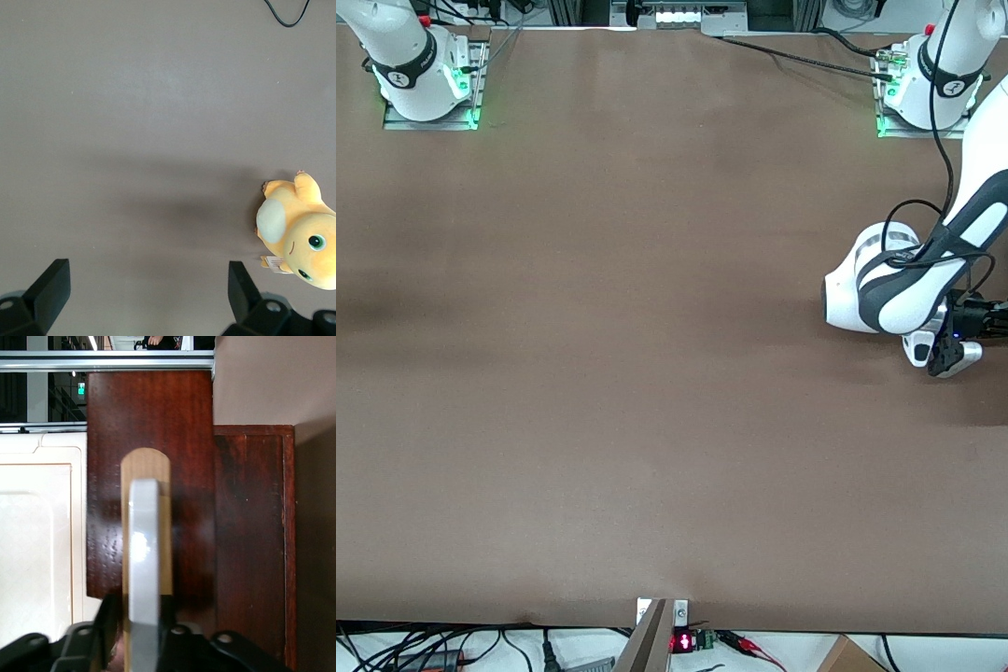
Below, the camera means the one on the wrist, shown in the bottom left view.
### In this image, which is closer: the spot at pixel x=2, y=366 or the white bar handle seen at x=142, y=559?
the white bar handle seen at x=142, y=559

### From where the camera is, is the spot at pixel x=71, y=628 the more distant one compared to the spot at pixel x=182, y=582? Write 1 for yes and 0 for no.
0

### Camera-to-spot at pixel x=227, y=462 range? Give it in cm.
around 29.7 cm

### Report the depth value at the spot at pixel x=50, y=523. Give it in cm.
around 29.3 cm

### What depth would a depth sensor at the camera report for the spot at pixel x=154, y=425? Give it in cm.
around 15.7 cm

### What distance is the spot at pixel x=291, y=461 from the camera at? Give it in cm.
around 29.8 cm

